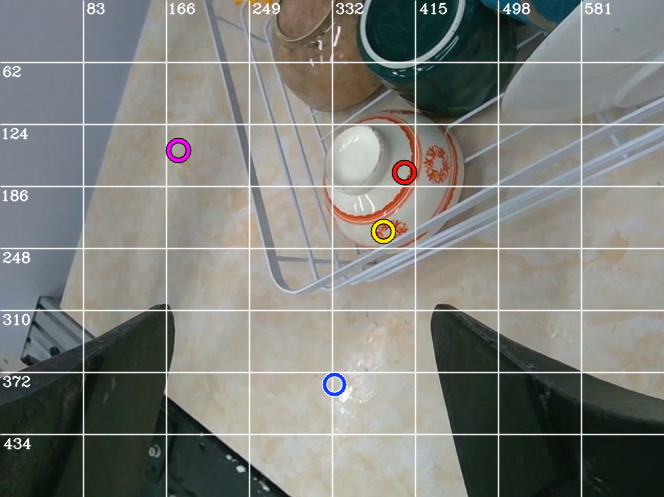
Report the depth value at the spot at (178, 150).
22.6 in.
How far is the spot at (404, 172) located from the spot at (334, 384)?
7.7 in.
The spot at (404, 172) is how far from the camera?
12.1 in.
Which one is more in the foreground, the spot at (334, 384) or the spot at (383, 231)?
The spot at (383, 231).
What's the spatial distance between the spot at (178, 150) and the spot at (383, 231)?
14.3 in.
